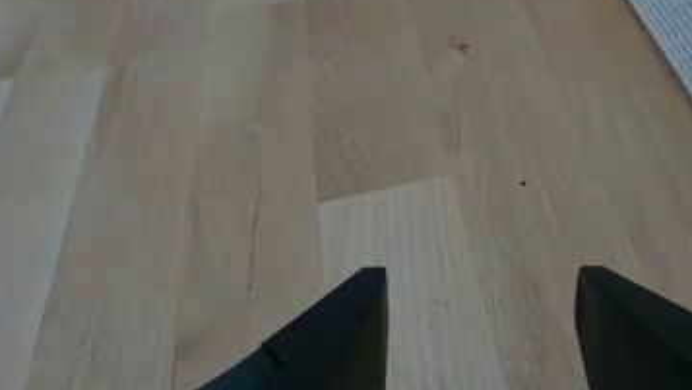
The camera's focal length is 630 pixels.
[request] Looking at this photo, what's the depth of point <377, 338>? Roughly is fine. Answer in a sentence.
[reply] From the viewpoint of this photo, point <377, 338> is 91 mm away.
[request] how far point <491, 260> from point <72, 202>
Roughly is fine. Answer in a sentence.
[reply] The segment joining point <491, 260> and point <72, 202> has a length of 146 mm.
[request] How do point <543, 224> and point <72, 202> compare, which is closer to the camera? Answer in a sentence.
[reply] Depth-wise, of point <543, 224> and point <72, 202>, the nearer is point <543, 224>.
[request] In this picture, how far from the camera is point <241, 210>? Roughly is fine. Answer in a sentence.
[reply] Point <241, 210> sits 206 mm from the camera.
[request] is point <491, 260> closer than 100 mm to the camera
[reply] no
[request] Please determine how far apart point <377, 338> and point <241, 210> are. Roughly is fine. Tell me briefly.
[reply] Straight-line distance, point <377, 338> to point <241, 210>: 123 mm.
